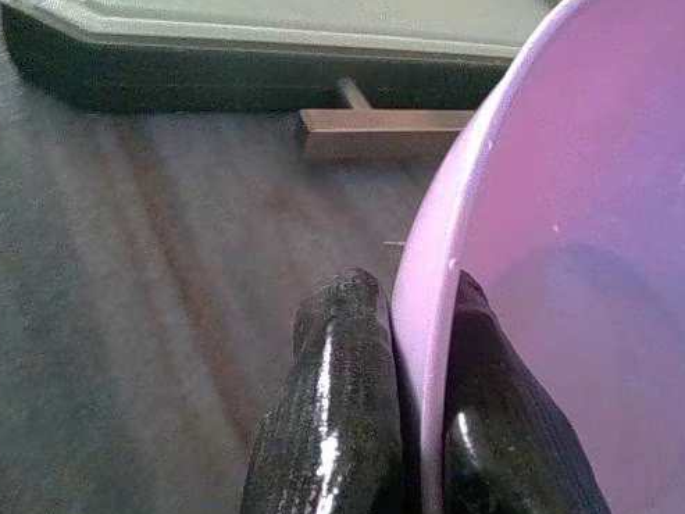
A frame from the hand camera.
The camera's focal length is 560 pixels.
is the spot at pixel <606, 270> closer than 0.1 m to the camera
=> nope
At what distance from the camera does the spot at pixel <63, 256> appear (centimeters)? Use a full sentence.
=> The estimated depth of the spot at pixel <63, 256> from the camera is 12.5 cm.
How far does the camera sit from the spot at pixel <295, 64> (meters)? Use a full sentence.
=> The estimated depth of the spot at pixel <295, 64> from the camera is 0.172 m.
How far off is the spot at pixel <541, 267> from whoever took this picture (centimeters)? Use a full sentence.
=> Along the camera's viewing axis, the spot at pixel <541, 267> is 13.7 cm out.
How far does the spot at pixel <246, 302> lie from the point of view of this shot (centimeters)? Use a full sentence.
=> The distance from the camera to the spot at pixel <246, 302> is 13.1 cm.
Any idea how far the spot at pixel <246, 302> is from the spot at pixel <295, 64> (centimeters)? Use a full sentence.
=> The real-world distance between the spot at pixel <246, 302> and the spot at pixel <295, 64> is approximately 8.1 cm.
